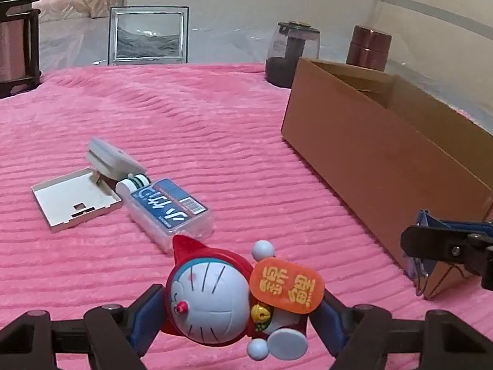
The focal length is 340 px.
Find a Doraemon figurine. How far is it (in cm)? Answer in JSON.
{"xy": [213, 306], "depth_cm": 12.9}
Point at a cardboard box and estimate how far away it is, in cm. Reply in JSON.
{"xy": [396, 153], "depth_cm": 31.1}
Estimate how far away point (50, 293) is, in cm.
25.6
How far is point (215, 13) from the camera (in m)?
1.31
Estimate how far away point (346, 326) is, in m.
0.11
